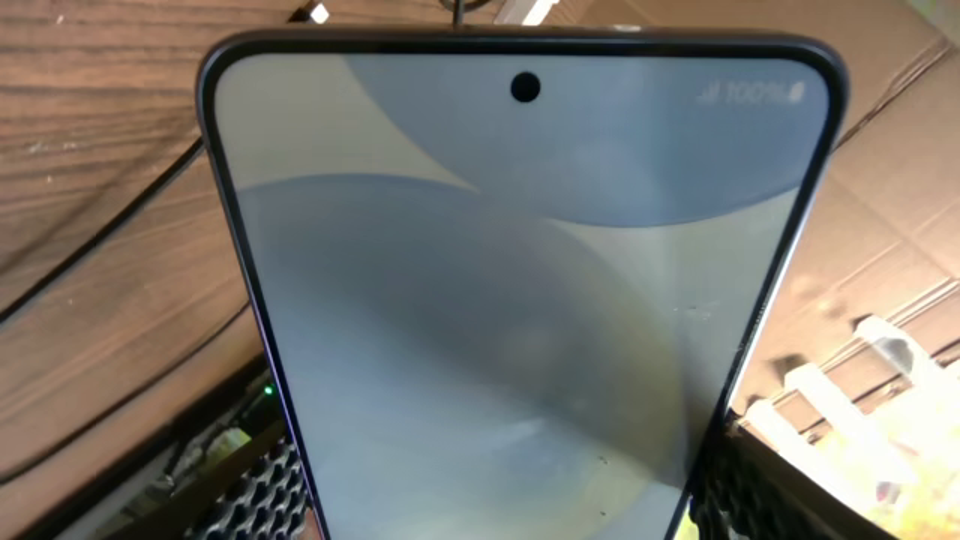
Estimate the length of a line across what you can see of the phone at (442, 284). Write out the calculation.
True size ~ 8.2 cm
Edges: (248, 284), (776, 284)
Size in pixels = 776 - 248 = 528 px
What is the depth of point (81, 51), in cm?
13.8
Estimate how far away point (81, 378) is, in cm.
26.0
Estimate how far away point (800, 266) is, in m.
0.846
